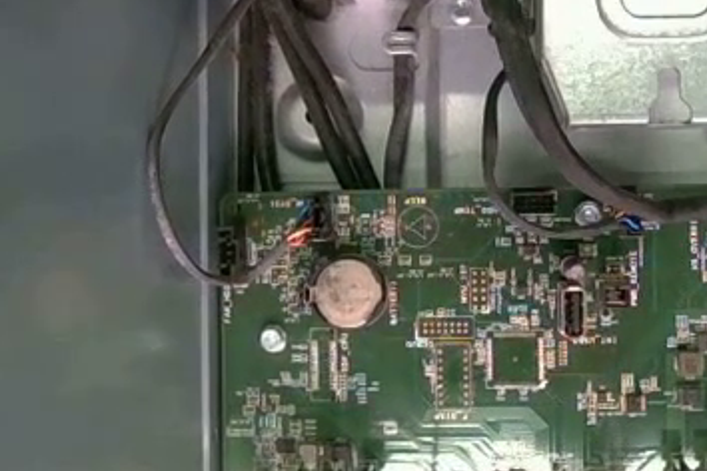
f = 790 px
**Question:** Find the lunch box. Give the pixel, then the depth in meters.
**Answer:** I can't spot any lunch box.

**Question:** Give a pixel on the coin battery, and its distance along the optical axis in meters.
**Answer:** column 350, row 290, 0.23 m

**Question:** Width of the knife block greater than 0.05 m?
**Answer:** I can't spot any knife block.

